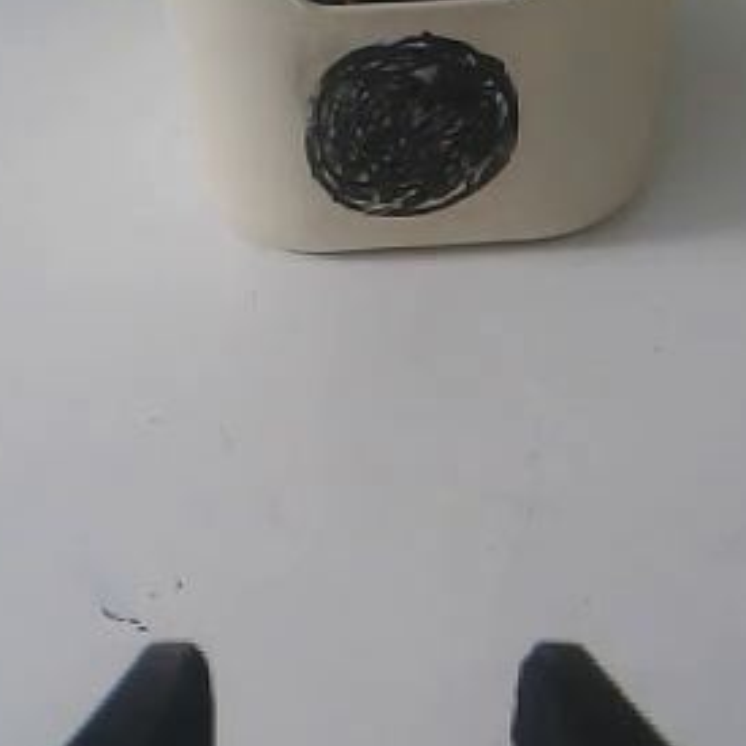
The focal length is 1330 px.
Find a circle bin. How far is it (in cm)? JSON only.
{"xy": [419, 33], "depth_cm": 35.8}
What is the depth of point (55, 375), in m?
0.385
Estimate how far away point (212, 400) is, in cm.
37.1
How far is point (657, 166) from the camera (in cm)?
45.7
